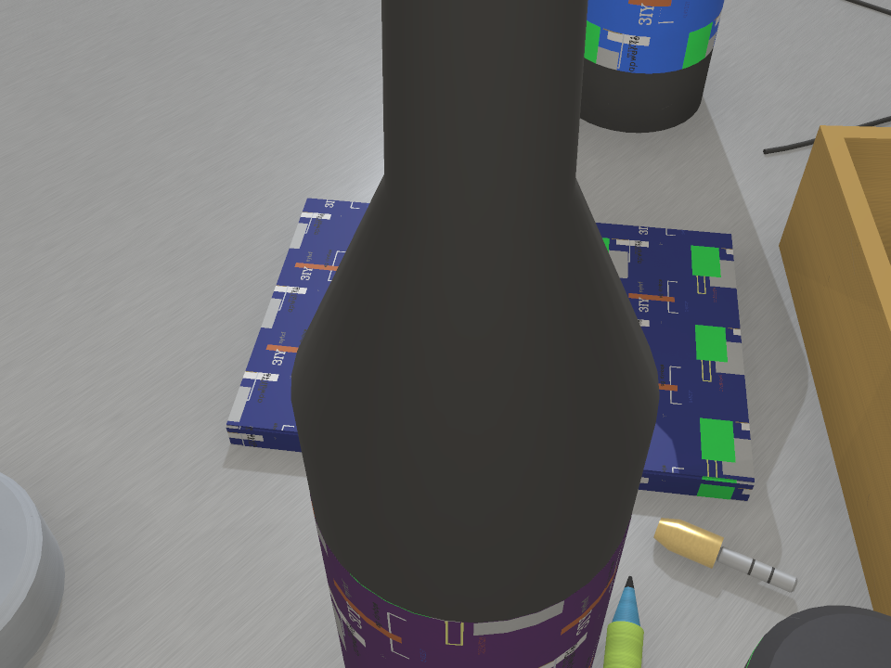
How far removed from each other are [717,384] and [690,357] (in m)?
0.018

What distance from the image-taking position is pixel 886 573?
351 millimetres

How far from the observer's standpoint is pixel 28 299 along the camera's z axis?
1.554 feet

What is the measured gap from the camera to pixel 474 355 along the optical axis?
15.9 cm

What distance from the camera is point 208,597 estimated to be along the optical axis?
0.367 metres

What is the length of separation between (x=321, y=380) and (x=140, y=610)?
0.742 feet

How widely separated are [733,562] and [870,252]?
5.32 inches

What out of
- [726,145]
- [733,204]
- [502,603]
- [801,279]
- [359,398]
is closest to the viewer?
[359,398]

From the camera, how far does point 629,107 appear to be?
54.9 centimetres

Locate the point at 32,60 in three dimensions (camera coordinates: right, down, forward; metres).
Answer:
(-0.265, -0.176, 0.616)

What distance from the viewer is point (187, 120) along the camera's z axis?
22.54 inches

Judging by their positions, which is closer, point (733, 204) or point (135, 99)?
point (733, 204)

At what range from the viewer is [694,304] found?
0.450 meters

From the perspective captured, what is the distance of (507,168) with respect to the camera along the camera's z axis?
14.1 centimetres

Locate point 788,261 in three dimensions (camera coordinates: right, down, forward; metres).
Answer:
(0.171, -0.036, 0.479)

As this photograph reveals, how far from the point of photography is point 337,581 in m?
0.221

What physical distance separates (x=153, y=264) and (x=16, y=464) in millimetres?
126

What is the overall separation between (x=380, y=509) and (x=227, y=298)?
31.6 cm

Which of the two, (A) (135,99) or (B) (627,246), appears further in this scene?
(A) (135,99)

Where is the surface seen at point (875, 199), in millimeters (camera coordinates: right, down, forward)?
(206, -64, 460)

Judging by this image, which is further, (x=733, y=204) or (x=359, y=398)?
(x=733, y=204)

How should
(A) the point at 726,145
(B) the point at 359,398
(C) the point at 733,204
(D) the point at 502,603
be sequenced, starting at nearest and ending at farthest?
(B) the point at 359,398 → (D) the point at 502,603 → (C) the point at 733,204 → (A) the point at 726,145

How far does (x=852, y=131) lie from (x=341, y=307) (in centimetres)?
34.5
